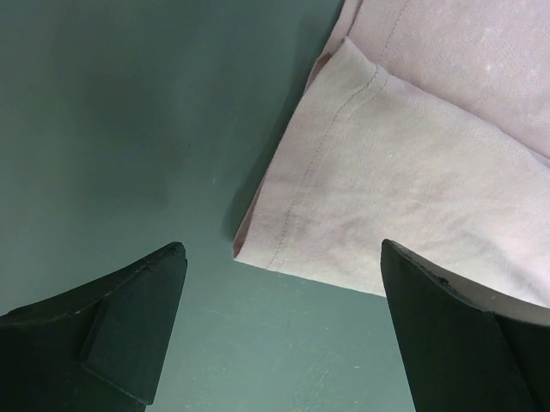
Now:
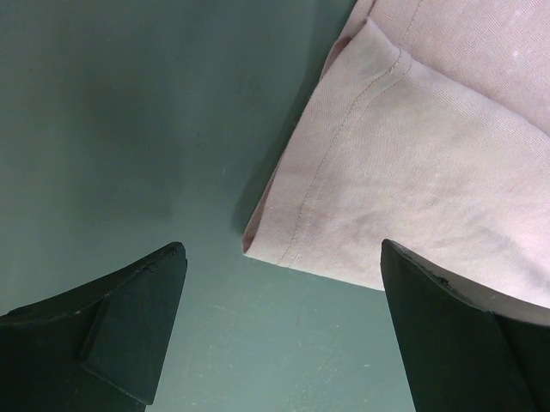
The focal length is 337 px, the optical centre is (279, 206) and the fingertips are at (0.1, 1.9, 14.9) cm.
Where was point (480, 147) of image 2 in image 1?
[457, 155]
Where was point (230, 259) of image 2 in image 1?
[221, 264]
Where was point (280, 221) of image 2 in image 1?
[268, 227]
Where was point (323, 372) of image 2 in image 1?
[314, 373]
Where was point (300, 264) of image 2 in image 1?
[288, 268]
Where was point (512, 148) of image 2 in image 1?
[487, 156]
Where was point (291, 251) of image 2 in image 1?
[279, 255]
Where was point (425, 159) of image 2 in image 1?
[406, 166]
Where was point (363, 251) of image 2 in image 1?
[349, 255]
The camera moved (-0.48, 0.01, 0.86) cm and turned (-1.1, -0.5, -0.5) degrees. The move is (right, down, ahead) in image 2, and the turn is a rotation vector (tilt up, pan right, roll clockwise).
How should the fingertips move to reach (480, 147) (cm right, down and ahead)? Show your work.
Match in image 1: (457, 155)
Lens distortion: small
Corrected for the turn = (457, 155) rotated by (1.1, 0.5, 0.5) degrees = (462, 150)
Parallax in x = 462 - 480 = -18 px
Pixels from centre = 462 - 279 = 183 px
Depth = (focal length * move right - pixels from centre * move ahead) / parallax = (337 * (-0.48) - 183 * 0.86) / (-18) = (-161.76 - 157.38) / (-18) = -319.14 / (-18) = 17.7 cm
Right of the camera ≈ 10.7 cm
Down from the camera ≈ -3.2 cm
From the fingertips = (right, down, depth) - fingertips = (10.7, -3.2, 17.7) - (0.1, 1.9, 14.9) = (10.6, -5.1, 2.8) cm
Between the fingers? no
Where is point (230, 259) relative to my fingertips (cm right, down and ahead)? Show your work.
Match in image 1: (221, 264)
Lens distortion: small
Corrected for the turn = (221, 264) rotated by (1.1, 0.5, 0.5) degrees = (224, 257)
Parallax in x = 224 - 230 = -6 px, too small to triangulate
Estimated depth ≈ 18.2 cm
Right of the camera = (x - centre x) * depth / focal length = (230 - 279) * 18.2 / 337 = -2.6 cm
Down from the camera = (y - centre y) * depth / focal length = (259 - 206) * 18.2 / 337 = 2.9 cm
From the fingertips = (right, down, depth) - fingertips = (-2.6, 2.9, 18.2) - (0.1, 1.9, 14.9) = (-2.7, 1.0, 3.3) cm
Between the fingers? no
